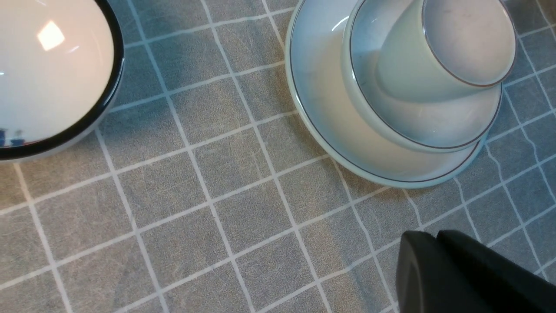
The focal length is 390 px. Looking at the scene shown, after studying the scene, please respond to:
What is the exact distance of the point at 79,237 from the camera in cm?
23.1

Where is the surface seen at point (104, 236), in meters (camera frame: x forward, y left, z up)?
(0.234, 0.104, -0.045)

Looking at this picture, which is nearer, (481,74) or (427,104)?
(481,74)

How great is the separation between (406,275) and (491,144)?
28.2cm

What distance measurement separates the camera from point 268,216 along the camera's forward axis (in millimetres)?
270

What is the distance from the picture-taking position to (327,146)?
273 mm

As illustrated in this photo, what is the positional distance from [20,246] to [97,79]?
0.342ft

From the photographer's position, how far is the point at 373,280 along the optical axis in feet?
0.926

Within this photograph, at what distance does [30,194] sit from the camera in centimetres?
22.8

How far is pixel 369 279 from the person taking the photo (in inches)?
11.07

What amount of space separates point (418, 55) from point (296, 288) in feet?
0.553

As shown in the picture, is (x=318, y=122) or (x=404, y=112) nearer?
(x=318, y=122)

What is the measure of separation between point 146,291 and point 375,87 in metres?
0.215

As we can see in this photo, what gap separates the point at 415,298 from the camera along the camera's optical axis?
9.9cm

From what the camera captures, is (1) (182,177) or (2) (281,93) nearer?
(1) (182,177)

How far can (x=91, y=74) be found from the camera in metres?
0.212

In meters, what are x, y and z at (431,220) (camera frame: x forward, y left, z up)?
(0.309, -0.119, -0.046)

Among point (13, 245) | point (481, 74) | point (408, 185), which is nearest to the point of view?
point (13, 245)

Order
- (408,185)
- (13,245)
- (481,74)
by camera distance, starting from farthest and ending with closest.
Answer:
(408,185)
(481,74)
(13,245)

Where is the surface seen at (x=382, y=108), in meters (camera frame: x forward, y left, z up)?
(0.299, -0.079, 0.041)

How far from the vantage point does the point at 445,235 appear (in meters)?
0.110

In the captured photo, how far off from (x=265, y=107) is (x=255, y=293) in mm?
128

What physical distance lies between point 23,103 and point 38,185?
0.156ft
